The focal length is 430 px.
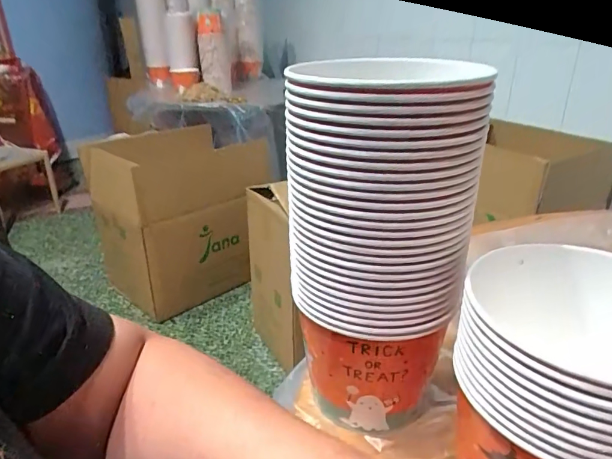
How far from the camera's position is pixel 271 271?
5.063ft

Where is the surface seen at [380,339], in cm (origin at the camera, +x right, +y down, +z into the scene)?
(6.3, 9.3, 36.8)

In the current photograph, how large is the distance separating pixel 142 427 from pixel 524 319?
322mm

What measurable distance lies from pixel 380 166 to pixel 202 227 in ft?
5.25

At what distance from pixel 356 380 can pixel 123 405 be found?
8.03 inches

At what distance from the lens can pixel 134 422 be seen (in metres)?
0.29

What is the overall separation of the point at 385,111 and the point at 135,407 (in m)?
0.26

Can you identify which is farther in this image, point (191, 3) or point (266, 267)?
point (191, 3)

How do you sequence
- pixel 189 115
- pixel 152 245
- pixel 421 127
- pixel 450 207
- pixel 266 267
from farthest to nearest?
pixel 189 115 → pixel 152 245 → pixel 266 267 → pixel 450 207 → pixel 421 127

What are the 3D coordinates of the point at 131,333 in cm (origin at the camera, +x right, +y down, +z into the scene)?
(-13.2, 7.9, 32.7)

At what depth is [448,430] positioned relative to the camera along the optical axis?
43.3 cm

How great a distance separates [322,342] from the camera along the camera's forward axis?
1.335ft

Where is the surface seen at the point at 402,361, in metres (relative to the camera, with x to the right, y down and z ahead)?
(0.087, 0.118, 0.388)

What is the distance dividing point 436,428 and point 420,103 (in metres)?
0.33

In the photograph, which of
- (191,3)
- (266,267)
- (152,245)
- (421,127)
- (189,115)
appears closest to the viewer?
(421,127)

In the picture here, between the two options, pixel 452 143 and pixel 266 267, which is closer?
pixel 452 143

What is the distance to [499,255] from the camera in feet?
1.21

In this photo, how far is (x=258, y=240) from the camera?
4.976 feet

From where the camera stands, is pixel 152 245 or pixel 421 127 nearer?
pixel 421 127

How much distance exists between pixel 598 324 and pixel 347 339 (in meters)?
0.21

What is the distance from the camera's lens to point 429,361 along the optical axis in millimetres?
402

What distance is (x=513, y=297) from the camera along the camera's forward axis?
1.254 ft

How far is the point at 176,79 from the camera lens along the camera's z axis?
2214 millimetres
